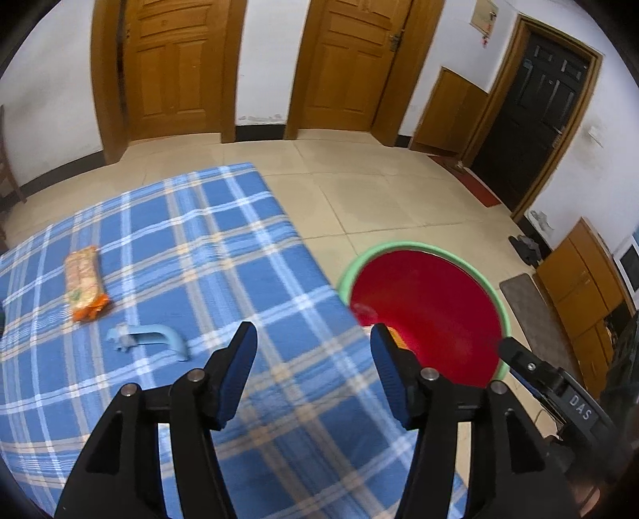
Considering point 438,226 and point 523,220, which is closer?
point 438,226

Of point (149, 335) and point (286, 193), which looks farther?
point (286, 193)

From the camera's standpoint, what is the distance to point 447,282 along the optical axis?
34.6 cm

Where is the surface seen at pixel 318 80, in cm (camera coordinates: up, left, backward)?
(140.0, -1.5, -148.5)

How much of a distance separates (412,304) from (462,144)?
2559 millimetres

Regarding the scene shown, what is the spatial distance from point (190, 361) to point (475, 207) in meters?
2.076

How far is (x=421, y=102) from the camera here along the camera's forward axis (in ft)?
5.294

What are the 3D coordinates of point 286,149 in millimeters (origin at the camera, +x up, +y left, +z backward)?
(779, 206, -1527)

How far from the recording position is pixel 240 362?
0.094m

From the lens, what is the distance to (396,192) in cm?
145.3

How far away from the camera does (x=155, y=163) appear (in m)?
1.229

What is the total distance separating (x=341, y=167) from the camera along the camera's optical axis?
150.6 centimetres

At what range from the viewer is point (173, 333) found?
159 millimetres

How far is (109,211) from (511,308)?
1593 mm

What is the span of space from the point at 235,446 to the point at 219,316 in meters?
0.107

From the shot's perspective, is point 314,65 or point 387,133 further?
point 387,133

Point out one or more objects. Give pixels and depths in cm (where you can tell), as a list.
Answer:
- orange wrapper (84, 284)
- checked counter (248, 248): 24.3 cm

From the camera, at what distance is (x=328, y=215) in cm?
117.5
